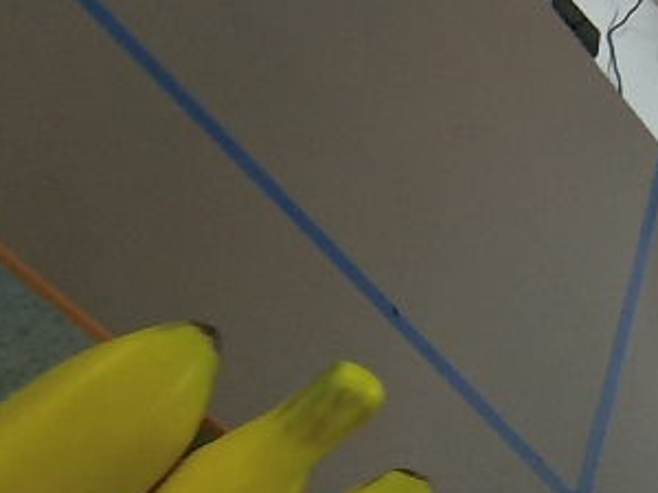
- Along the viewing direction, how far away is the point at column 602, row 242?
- Roughly 58.3 centimeters.
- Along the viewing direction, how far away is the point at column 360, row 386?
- Roughly 24.6 centimeters.
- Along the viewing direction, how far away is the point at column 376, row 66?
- Roughly 49.2 centimeters.
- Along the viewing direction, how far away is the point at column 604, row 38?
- Roughly 99.4 centimeters.
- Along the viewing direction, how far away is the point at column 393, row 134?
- Roughly 48.0 centimeters.
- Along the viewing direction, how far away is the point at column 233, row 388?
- Roughly 35.2 centimeters.
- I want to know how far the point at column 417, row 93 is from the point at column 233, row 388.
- Just about 21.4 centimeters.
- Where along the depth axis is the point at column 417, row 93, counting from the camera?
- I'd say 50.9 centimeters.
